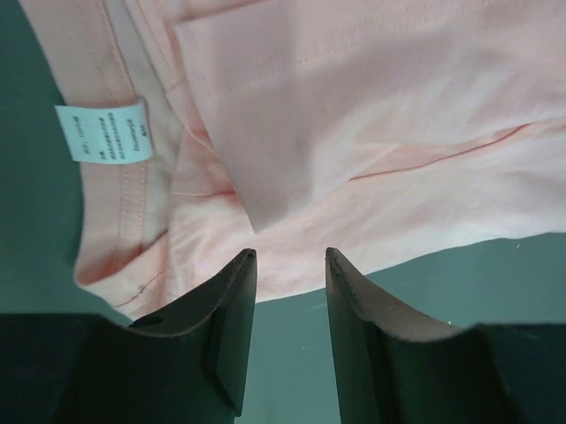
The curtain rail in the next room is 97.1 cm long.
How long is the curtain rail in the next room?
The curtain rail in the next room is 97.1 cm long.
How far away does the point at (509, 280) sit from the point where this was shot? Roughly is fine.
306 millimetres.
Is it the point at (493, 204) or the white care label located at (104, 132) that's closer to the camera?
The white care label located at (104, 132).
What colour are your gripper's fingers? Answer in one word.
Black
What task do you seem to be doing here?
You seem to be handling a piece of fabric, perhaps to fold or straighten it.
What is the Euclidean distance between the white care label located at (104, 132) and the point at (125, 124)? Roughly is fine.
9 millimetres.
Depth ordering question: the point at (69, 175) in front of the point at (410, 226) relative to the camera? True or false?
True.
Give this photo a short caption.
Gripper above crumpled pink fabric
